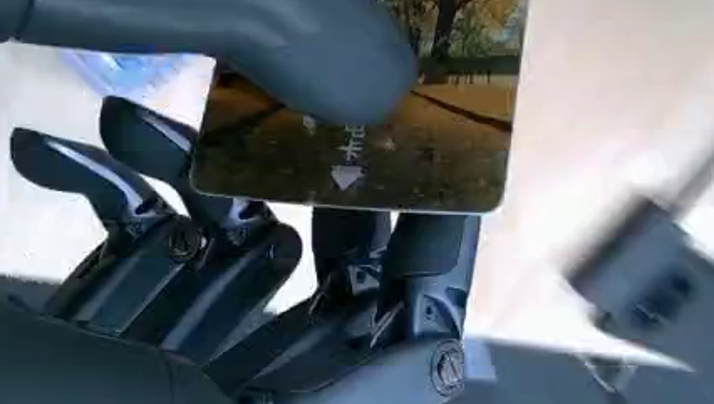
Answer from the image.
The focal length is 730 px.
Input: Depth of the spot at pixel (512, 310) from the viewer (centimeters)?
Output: The depth is 43.7 centimeters.
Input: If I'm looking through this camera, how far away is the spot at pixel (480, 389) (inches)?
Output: The depth is 65.6 inches.
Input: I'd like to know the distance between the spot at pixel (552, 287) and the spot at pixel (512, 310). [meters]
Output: It comes to 0.029 meters.
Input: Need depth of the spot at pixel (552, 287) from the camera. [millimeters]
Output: 440 millimeters or so.
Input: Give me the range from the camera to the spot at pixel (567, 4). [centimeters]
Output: The camera is 31.2 centimeters from the spot at pixel (567, 4).
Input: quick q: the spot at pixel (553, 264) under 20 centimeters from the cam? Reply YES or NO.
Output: NO
